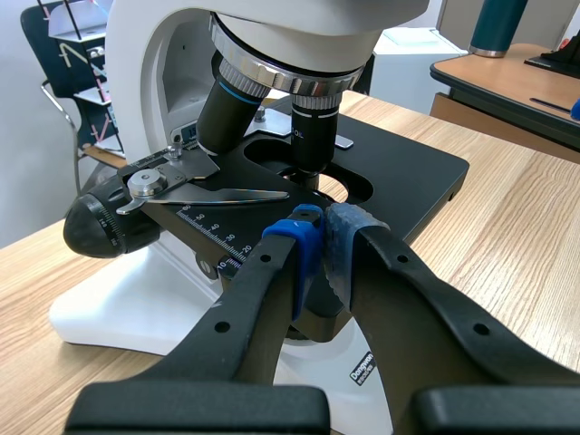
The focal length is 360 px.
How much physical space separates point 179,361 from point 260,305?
0.067 feet

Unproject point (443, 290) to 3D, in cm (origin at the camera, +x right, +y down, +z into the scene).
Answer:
(3.3, 1.5, 7.8)

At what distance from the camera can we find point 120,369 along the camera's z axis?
11.64 inches

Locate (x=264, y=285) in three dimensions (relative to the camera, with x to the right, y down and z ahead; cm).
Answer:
(-0.7, 1.4, 8.2)

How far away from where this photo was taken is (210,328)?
0.226ft

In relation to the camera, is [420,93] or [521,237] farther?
[420,93]

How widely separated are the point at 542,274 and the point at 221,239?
1.257 feet

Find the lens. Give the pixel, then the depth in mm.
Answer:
(313, 136), 171 mm

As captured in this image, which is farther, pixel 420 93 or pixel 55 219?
pixel 420 93

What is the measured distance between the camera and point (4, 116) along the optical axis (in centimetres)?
115.5

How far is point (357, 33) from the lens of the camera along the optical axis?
12.0 cm

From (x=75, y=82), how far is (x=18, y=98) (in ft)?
0.760

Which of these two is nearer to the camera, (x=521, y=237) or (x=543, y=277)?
(x=543, y=277)

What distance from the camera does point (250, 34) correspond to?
0.427 feet

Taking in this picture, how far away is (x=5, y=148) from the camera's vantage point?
3.889 feet

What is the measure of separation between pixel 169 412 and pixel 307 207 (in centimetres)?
9.5

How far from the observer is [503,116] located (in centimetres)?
78.1

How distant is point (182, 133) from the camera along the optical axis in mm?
229
